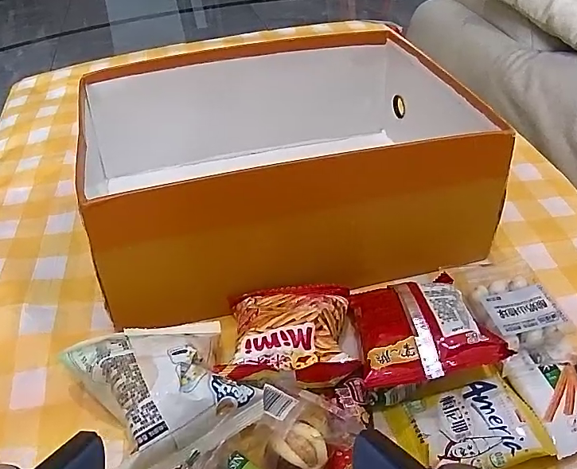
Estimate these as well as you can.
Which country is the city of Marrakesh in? Morocco.
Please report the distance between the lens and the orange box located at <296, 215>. The estimated depth of the orange box located at <296, 215> from the camera is 372 mm.
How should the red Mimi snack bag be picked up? Gently, without crushing the contents.
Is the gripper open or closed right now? It looks open.
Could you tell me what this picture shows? An empty orange box with a white interior sits on a yellow and white checked cloth, with a variety of packaged snacks lying in front of it.
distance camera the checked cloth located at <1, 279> The range from the camera to the checked cloth located at <1, 279> is 436 mm.
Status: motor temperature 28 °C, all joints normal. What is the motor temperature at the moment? The motor temperature is 28 °C.
